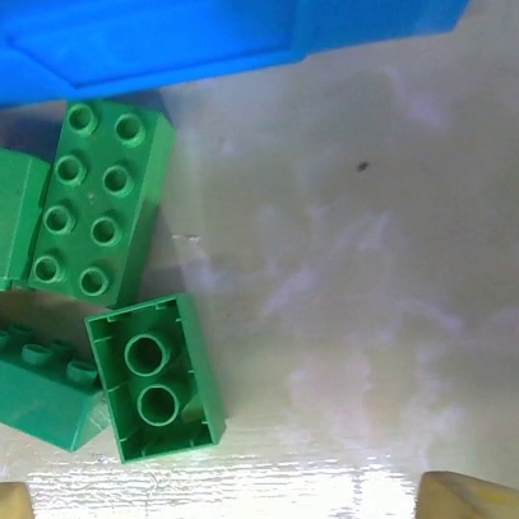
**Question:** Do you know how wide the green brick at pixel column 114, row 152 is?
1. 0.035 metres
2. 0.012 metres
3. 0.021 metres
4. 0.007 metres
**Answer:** 1. 0.035 metres

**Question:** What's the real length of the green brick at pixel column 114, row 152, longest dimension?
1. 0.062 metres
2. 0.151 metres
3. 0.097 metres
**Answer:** 1. 0.062 metres

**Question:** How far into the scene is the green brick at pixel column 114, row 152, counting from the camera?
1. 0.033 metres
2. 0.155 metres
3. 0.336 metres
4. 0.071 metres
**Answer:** 2. 0.155 metres

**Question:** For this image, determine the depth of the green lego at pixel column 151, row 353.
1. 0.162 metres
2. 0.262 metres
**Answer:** 1. 0.162 metres

